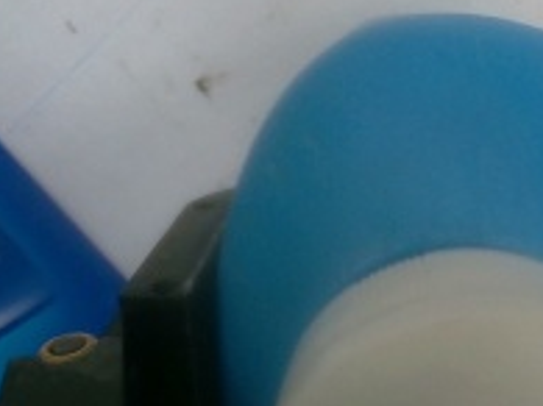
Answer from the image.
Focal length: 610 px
* **depth at the spot at pixel (x=252, y=95):** 26 centimetres
* **extra camera distance the spot at pixel (x=215, y=165) compared to the blue bottle at pixel (x=444, y=157):** 19 centimetres
* **est. distance the blue bottle at pixel (x=444, y=157) to the spot at pixel (x=215, y=165):** 20 centimetres
